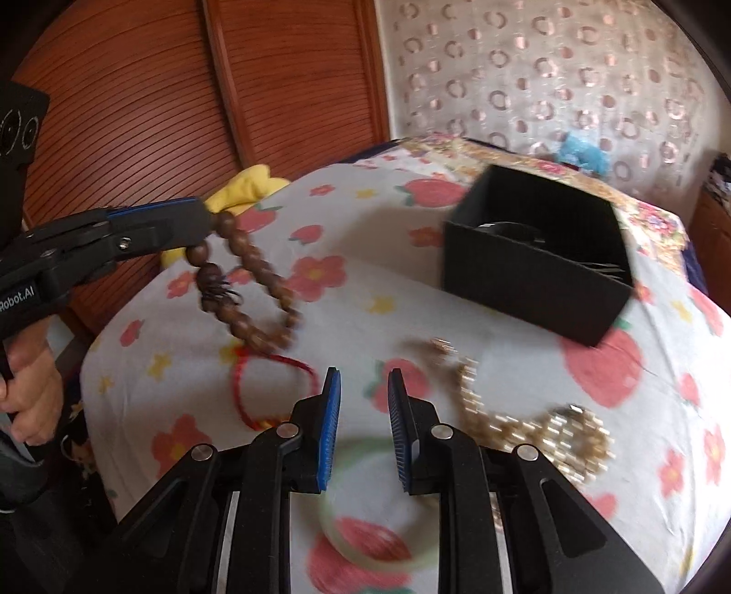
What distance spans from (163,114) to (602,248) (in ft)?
3.111

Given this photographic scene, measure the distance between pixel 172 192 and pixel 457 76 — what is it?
1.921 m

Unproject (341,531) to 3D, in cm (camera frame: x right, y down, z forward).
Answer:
(-1.1, 10.6, 10.2)

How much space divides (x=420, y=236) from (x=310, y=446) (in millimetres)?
210

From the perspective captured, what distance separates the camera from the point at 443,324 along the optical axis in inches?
6.96

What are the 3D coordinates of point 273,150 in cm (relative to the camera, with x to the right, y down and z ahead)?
(-30.5, -53.0, 80.7)

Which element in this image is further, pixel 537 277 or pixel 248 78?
pixel 248 78

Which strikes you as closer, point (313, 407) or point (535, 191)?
point (313, 407)

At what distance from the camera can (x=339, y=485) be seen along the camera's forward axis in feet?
0.391

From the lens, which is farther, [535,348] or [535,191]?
[535,191]

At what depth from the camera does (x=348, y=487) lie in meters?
0.118

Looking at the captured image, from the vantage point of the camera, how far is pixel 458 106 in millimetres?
1569

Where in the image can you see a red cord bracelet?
[265, 375]

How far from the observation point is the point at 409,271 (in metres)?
0.215

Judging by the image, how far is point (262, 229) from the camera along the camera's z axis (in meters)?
0.296

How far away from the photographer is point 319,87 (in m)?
0.807

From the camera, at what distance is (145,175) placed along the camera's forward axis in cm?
52.7

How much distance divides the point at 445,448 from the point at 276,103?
1.014 m

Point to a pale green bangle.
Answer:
[366,530]

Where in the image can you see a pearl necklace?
(539, 430)
